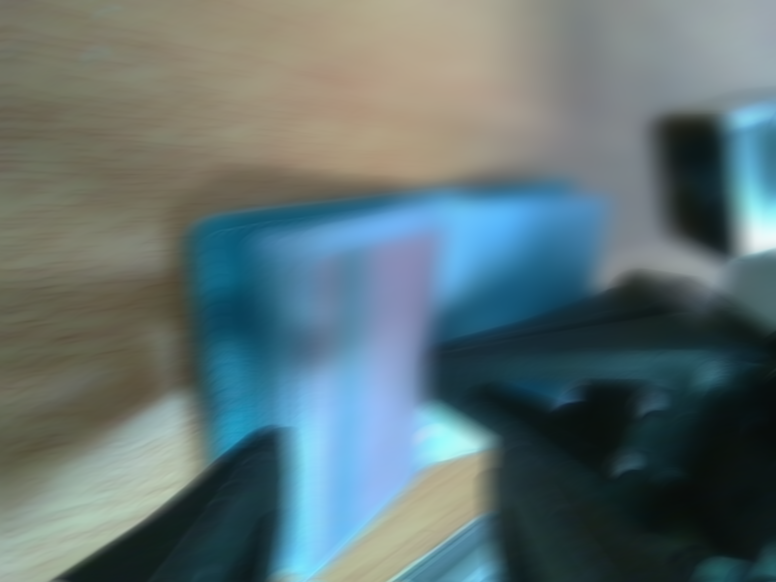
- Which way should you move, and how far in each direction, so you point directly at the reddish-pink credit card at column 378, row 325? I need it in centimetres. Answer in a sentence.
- Lining the jaws up with the reddish-pink credit card at column 378, row 325 requires a translation of 0.3 cm to the left and 1.0 cm up.
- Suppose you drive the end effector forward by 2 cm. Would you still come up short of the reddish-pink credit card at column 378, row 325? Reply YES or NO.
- YES.
